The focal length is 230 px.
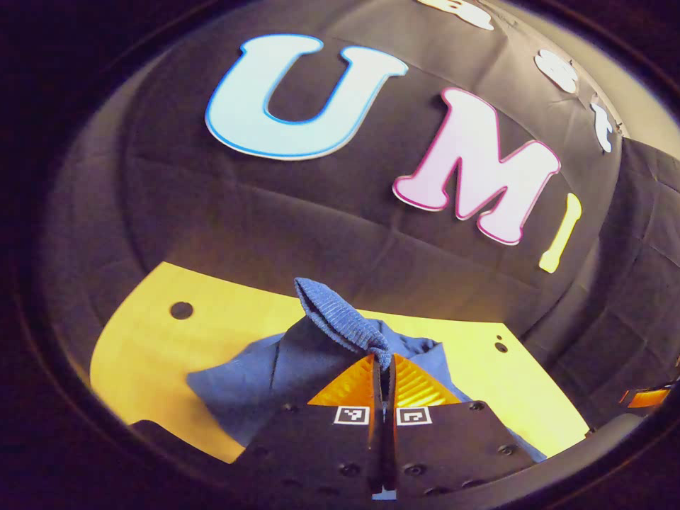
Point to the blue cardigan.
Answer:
(247, 383)

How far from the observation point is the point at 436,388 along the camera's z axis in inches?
3.13

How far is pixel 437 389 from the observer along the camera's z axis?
0.078 meters

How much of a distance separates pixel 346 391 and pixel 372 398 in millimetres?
14

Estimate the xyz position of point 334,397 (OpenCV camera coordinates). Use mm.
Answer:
(-6, 71, 83)

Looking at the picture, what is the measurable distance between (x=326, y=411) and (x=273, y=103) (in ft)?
1.234

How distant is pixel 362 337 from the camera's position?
14.2 cm

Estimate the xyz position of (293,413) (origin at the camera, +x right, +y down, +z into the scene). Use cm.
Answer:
(-2.1, 6.6, 6.4)

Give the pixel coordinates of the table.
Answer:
(142, 340)

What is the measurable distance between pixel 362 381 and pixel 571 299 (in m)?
0.763

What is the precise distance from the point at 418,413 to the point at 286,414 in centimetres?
4.9

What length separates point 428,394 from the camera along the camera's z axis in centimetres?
7.6

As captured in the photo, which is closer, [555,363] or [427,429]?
[427,429]

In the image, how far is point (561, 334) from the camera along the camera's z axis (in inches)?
17.95

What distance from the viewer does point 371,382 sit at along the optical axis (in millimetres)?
94

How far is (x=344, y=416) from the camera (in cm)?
6.3

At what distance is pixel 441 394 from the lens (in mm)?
73
